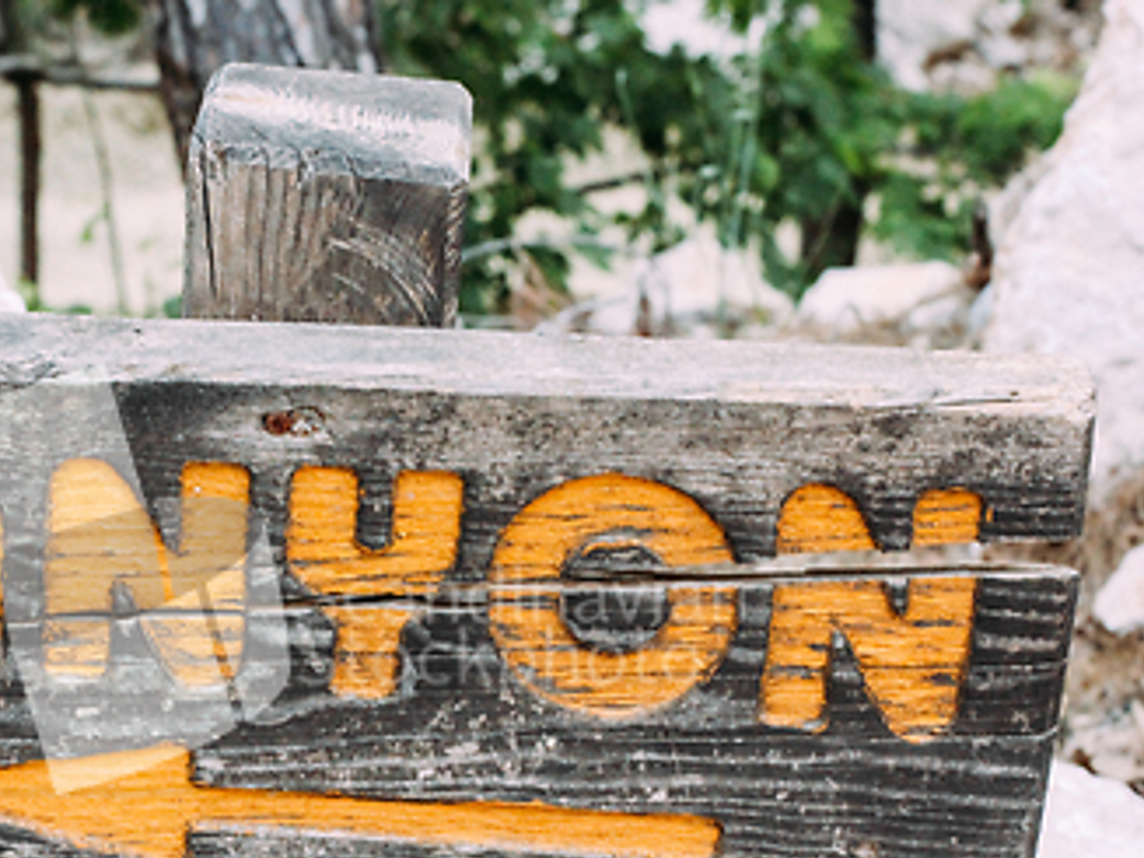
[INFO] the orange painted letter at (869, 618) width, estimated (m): 0.08
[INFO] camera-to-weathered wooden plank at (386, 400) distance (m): 0.86
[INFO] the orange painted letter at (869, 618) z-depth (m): 0.87
